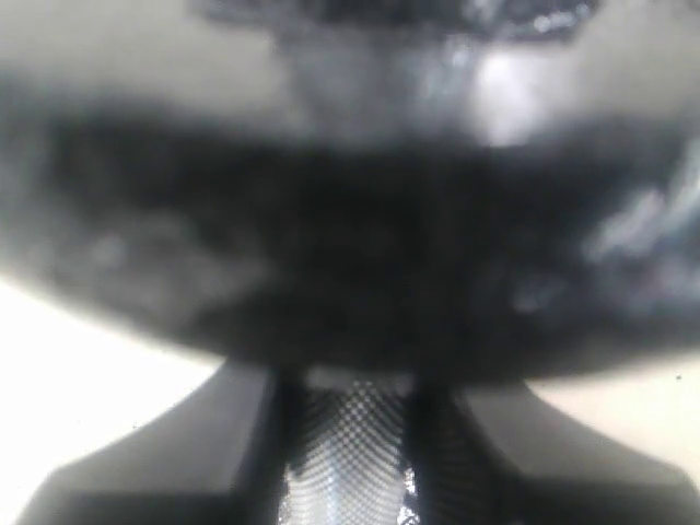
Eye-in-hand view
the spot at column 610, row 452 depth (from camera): 6.9 cm
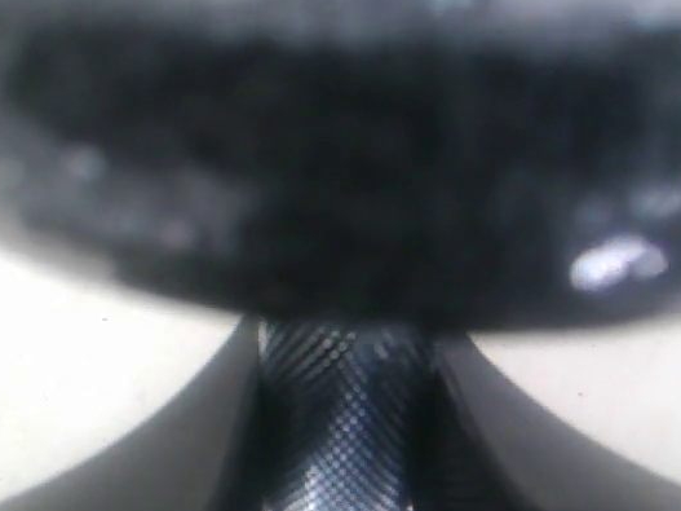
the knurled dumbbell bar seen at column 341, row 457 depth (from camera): 10.5 cm
